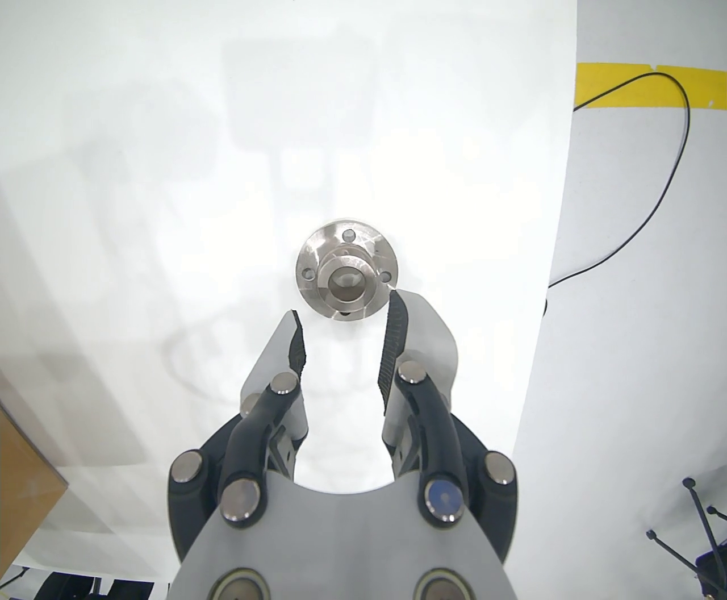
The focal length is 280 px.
1. I'm curious how wide the round silver metal flange at pixel column 347, row 271 is. Answer in metres. Roughly is fine.
0.05m
